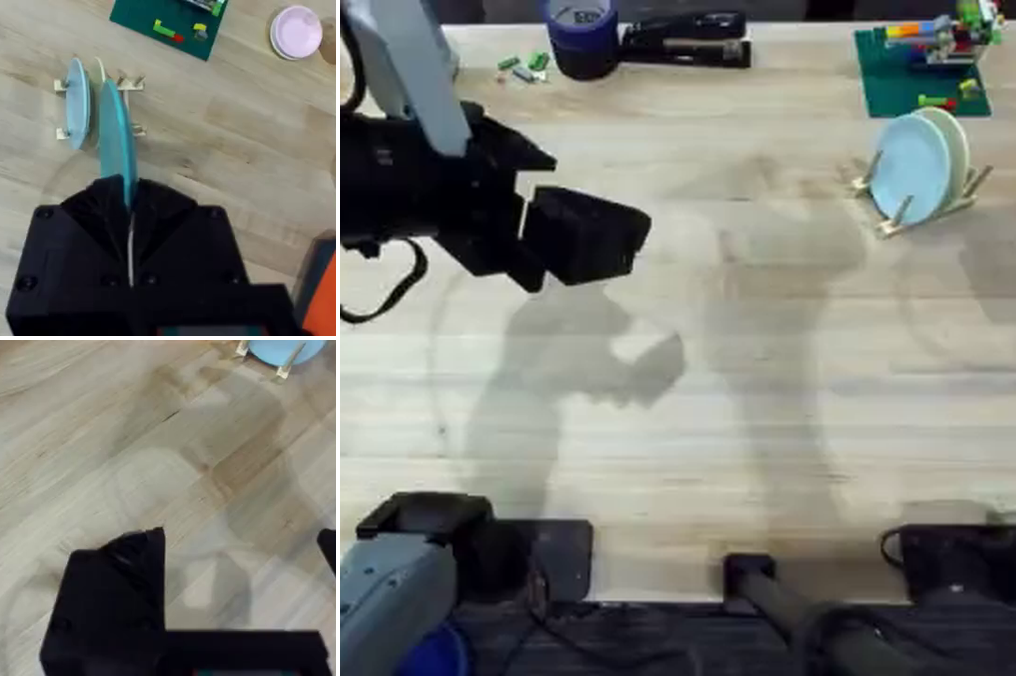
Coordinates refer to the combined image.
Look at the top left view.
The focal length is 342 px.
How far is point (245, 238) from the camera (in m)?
0.55
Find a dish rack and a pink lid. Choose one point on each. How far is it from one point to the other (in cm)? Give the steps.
Dish rack: at (125, 86), depth ~ 49.2 cm
Pink lid: at (296, 30), depth ~ 53.7 cm
Difference in the image plane ~ 28.7 cm
Depth difference = 53.7 - 49.2 = 4.5 cm
Straight-line distance = sqrt(difference in the image plane**2 + depth difference**2) = sqrt(28.7**2 + 4.5**2) = 29.1 cm
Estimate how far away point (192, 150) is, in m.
0.53
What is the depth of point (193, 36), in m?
0.52
